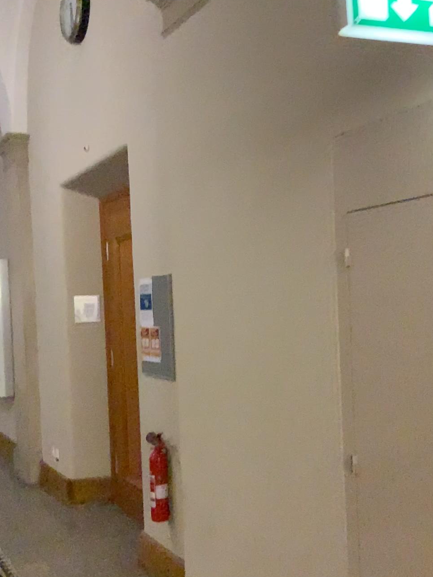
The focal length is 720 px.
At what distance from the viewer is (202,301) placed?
3.43 m

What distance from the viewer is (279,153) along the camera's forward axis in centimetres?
281

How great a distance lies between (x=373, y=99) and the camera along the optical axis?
91.2 inches

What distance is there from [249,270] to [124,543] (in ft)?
8.35

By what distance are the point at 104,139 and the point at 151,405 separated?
6.39 feet

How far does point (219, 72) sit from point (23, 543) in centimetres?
332

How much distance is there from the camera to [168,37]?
12.0ft

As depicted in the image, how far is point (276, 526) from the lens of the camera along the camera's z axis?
2.90 metres

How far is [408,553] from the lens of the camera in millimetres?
2210

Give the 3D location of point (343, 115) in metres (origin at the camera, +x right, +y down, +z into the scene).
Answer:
(0.43, -0.59, 2.46)

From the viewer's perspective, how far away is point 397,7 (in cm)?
176

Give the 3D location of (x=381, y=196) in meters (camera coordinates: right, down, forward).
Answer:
(0.53, -0.29, 2.30)

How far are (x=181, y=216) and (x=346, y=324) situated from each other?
139 centimetres

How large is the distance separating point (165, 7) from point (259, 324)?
67.8 inches

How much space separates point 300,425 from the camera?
2.73 metres

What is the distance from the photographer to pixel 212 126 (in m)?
3.30

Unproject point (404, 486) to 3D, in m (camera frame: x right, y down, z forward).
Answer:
(0.59, 0.62, 2.22)

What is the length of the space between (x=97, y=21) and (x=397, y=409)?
373cm
